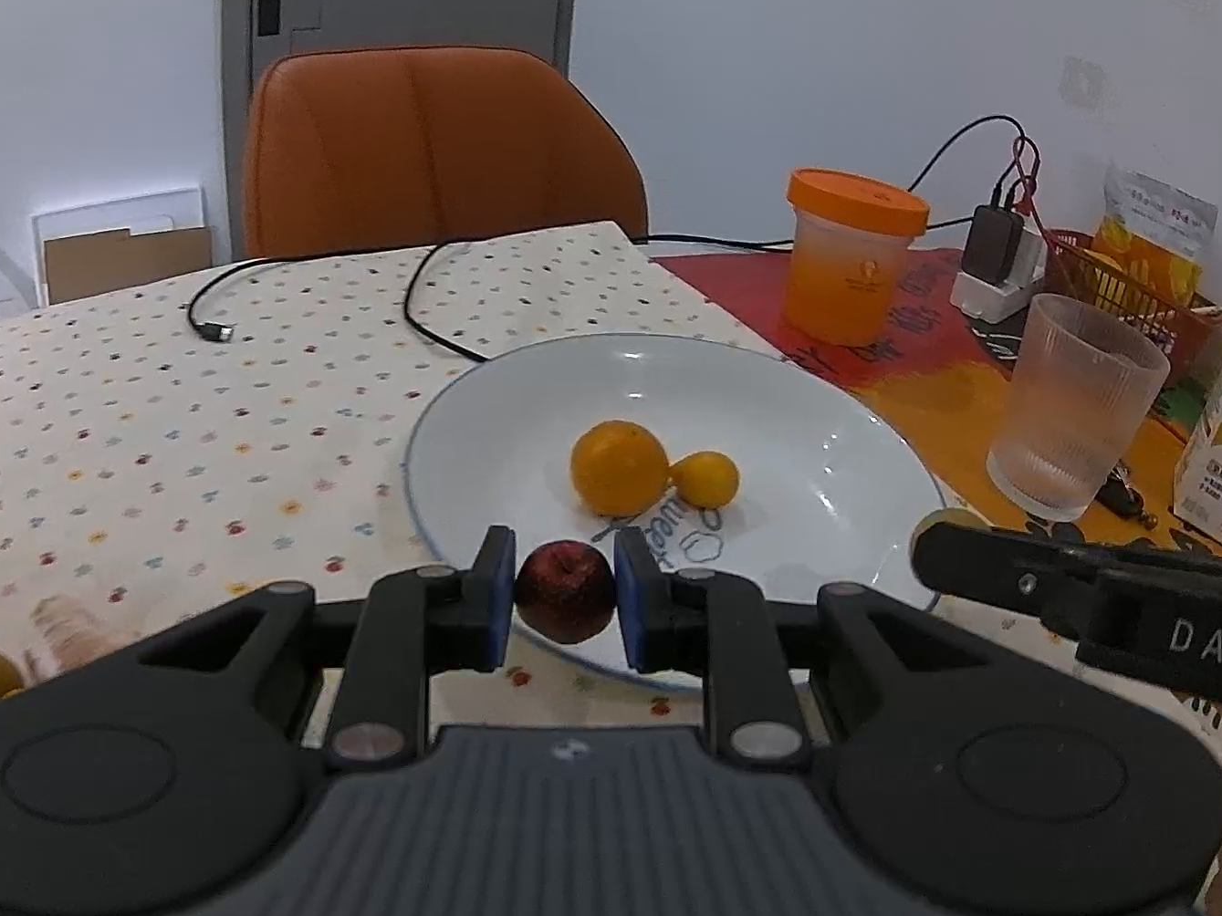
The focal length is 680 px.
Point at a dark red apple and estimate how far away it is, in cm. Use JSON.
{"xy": [563, 586], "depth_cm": 12.2}
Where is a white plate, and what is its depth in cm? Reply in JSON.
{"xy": [831, 499], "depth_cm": 27.5}
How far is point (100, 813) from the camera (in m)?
0.04
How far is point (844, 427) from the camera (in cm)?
29.2
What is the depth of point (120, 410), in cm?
30.0
